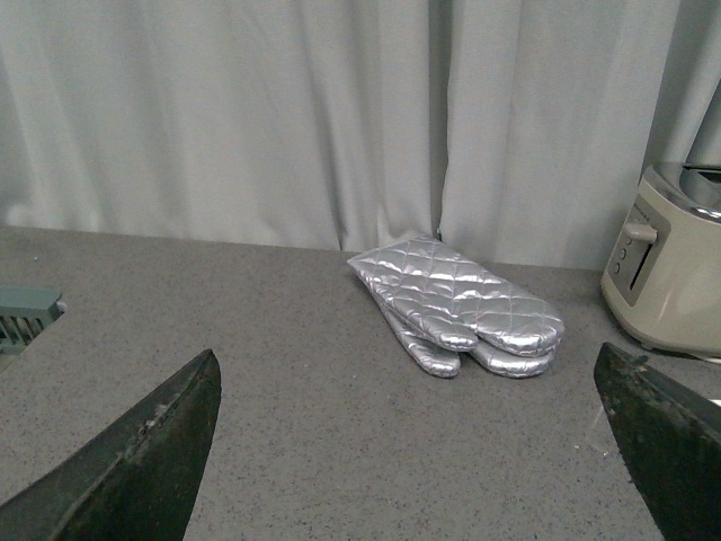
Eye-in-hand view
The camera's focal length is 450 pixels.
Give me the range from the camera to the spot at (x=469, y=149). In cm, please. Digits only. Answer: 59.0
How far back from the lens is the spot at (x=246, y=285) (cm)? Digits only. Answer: 62.4
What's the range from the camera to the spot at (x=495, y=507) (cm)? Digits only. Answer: 36.7
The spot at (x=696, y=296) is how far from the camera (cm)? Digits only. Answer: 47.6
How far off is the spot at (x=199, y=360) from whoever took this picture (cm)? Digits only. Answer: 9.2
